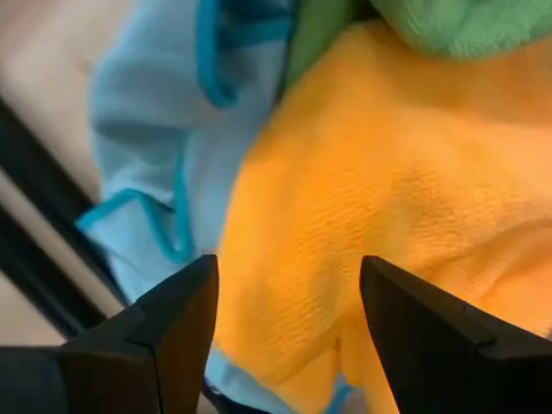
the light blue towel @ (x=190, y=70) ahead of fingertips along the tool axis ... 3 cm
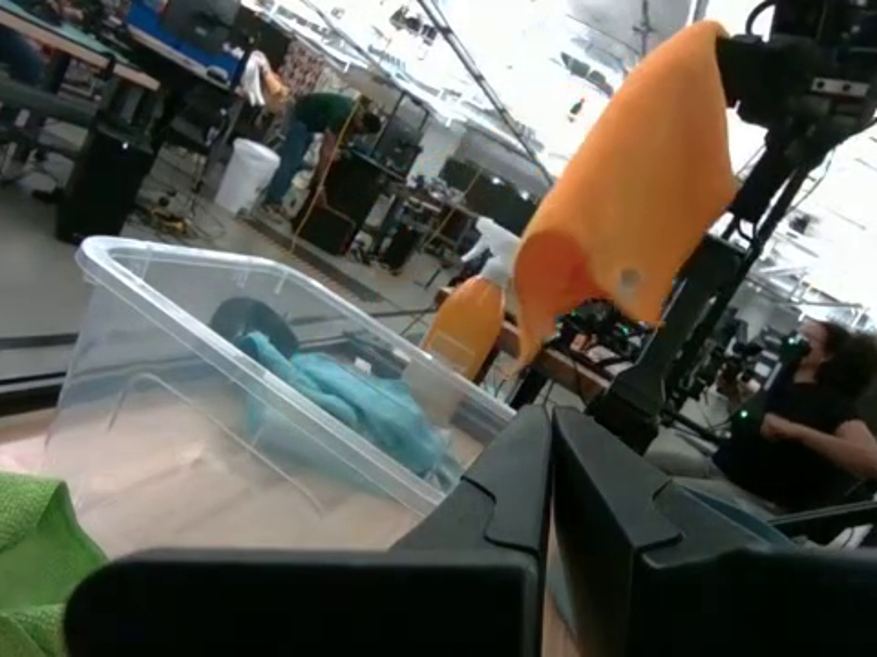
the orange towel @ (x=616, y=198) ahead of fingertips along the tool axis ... 33 cm
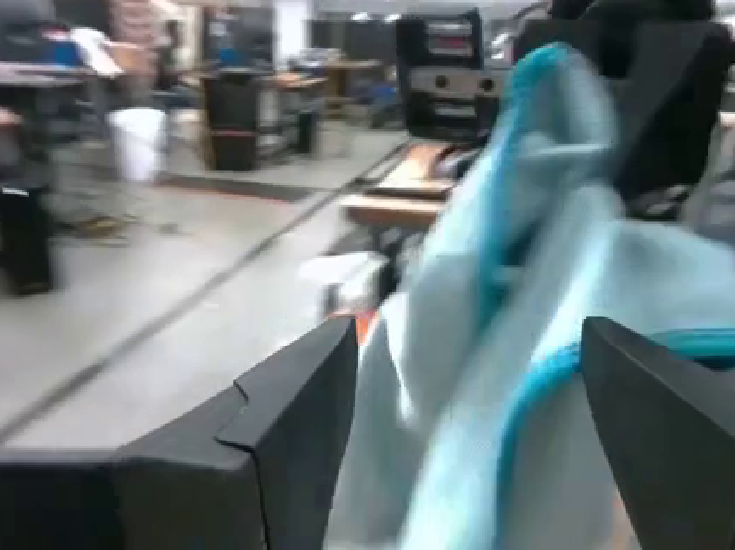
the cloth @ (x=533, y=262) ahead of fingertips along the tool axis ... 5 cm
